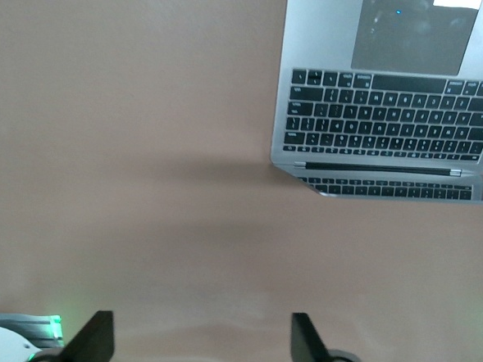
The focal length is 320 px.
Pointing the fingers straight at the laptop located at column 380, row 106 calls for a shift of 207 mm to the right and 159 mm up.
Ignoring sideways offset, the laptop located at column 380, row 106 is ahead of the fingertips along the tool axis by 248 mm.
